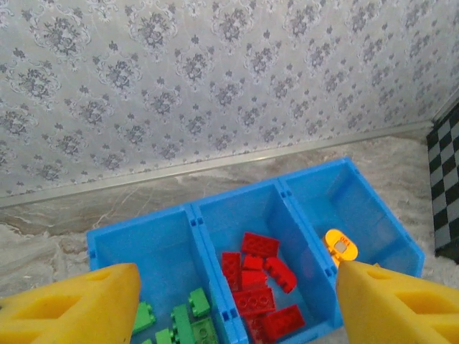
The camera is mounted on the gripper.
When you look at this photo, can you tell me which of the two, the green brick at (199,304) or the blue tray at (176,244), is positioned farther away from the camera that took it? Answer in a sentence.
It's the blue tray.
Give the depth of the red lego at (259,245) relative to the camera. Tell me briefly.
50 centimeters from the camera.
Would a 6 centimeters slot accommodate the red lego at (259,245) widthwise? Yes or no?
Yes
